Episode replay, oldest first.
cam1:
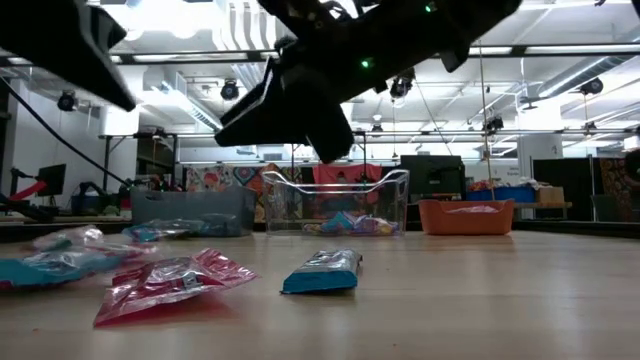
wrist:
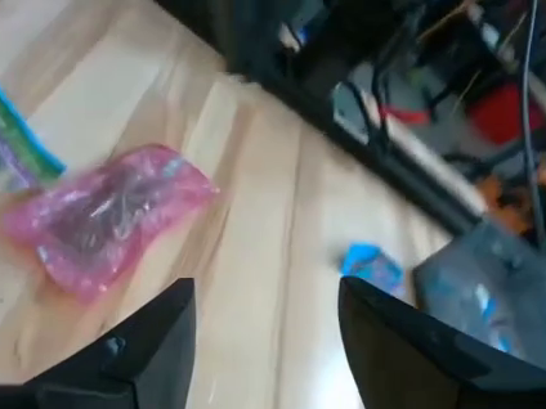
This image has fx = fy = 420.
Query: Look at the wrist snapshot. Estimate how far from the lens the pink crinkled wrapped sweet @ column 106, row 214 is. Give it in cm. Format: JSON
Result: {"value_cm": 23}
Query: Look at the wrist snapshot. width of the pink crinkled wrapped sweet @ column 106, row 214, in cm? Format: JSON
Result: {"value_cm": 5}
